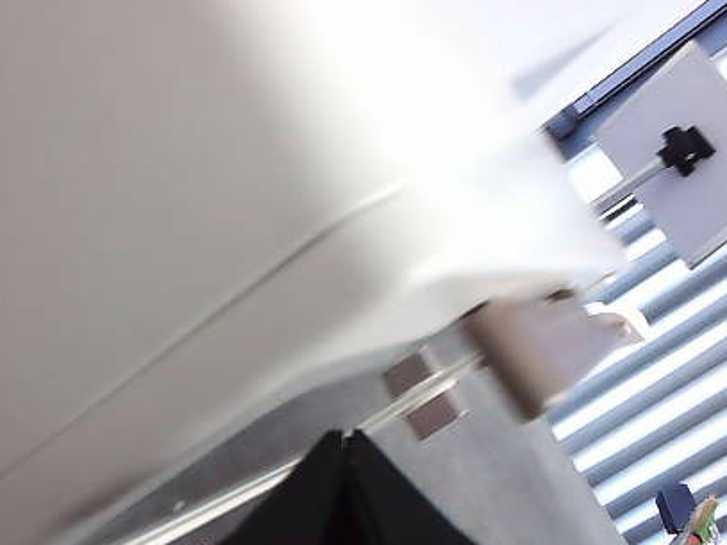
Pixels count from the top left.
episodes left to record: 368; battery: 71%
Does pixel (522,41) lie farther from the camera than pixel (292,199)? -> yep
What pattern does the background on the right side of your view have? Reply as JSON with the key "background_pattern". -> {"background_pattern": "stripes"}
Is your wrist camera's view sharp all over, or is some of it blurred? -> Some of it is blurred, especially the large pale shape and the brown block-like object near the middle.
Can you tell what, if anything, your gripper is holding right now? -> No, it isn't clear from this view whether the dark gripper at the bottom edge is holding anything.
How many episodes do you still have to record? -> I still have 368 episodes to record.
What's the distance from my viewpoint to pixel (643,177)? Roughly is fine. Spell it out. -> one hundred thirty-one centimetres
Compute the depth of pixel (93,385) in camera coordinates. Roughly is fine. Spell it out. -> twelve centimetres
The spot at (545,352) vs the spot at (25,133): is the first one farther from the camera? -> yep
